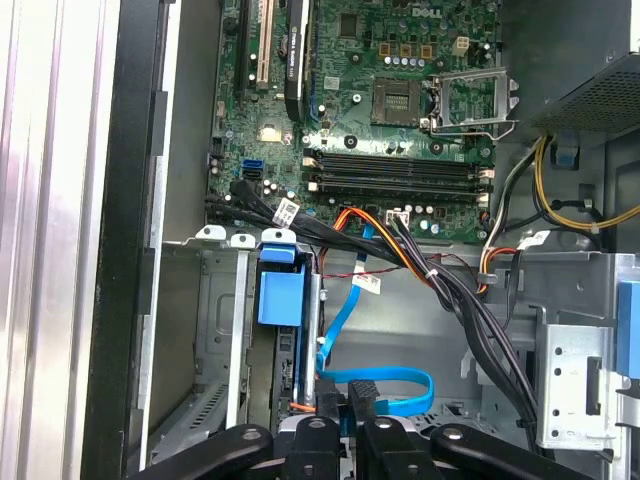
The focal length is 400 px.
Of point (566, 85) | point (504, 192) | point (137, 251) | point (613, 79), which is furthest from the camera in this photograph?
point (504, 192)

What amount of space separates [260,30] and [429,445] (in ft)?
1.147

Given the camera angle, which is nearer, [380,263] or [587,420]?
[587,420]

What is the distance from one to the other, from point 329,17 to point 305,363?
30.2 centimetres

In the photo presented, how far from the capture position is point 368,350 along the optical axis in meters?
0.356

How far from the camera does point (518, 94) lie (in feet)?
1.050

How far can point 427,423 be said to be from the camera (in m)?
0.317

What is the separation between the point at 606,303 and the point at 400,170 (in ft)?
0.597

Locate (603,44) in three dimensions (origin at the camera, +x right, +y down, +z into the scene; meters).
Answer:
(0.163, -0.116, 0.225)

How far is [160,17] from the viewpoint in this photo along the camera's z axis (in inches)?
7.47

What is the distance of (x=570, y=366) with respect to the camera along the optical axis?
194mm

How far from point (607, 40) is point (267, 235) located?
0.724ft

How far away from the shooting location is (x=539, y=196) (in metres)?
0.318

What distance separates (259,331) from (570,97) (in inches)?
9.87

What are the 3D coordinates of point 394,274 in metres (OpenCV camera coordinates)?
(0.069, 0.026, 0.360)

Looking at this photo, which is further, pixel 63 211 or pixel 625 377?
pixel 63 211

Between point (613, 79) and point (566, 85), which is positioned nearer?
point (613, 79)

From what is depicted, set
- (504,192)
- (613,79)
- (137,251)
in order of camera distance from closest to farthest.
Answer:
(137,251) → (613,79) → (504,192)

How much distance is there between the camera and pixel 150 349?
0.612 feet

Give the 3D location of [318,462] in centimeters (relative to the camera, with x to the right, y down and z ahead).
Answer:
(0.0, 4.9, 9.0)

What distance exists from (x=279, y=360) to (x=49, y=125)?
12.90 inches

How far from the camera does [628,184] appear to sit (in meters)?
0.329

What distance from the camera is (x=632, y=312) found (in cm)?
18.7
